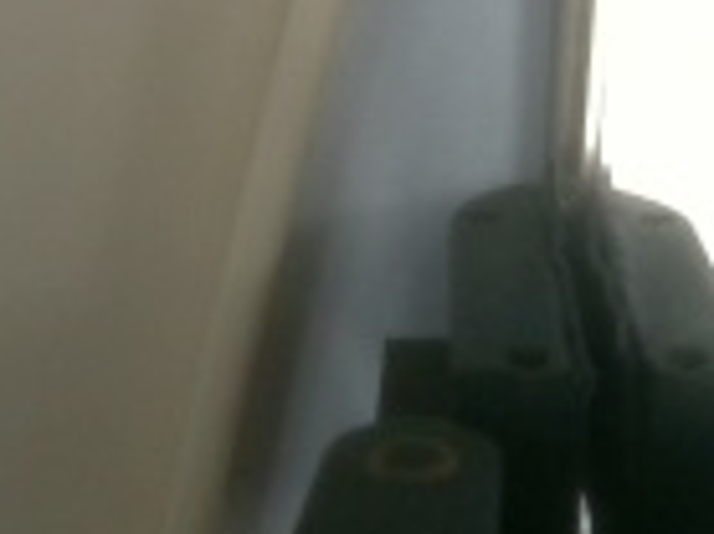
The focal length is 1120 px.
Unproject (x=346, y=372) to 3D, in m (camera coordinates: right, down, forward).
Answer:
(-0.001, 0.010, 0.104)

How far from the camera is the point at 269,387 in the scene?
10.5cm

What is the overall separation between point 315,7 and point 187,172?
1.8 cm

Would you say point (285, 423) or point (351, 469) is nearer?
point (351, 469)

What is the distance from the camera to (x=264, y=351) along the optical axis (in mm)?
103

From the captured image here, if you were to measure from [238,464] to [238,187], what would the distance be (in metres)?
0.027

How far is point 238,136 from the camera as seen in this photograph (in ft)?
0.311

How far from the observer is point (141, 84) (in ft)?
0.305

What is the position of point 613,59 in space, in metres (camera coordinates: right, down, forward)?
(0.023, -0.018, 0.096)

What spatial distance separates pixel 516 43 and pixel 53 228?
42mm

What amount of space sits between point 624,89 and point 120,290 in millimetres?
47

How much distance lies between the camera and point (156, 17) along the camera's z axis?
0.299 ft

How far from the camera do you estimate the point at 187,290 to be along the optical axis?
3.91 inches

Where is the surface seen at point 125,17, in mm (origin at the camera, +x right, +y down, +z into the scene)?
(-18, -20, 91)

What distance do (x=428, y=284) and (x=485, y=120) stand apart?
0.052 ft

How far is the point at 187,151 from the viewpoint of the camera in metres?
0.095

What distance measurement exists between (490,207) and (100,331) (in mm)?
36

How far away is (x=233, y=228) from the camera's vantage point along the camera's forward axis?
9.8 cm

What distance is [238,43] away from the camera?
9.2 cm
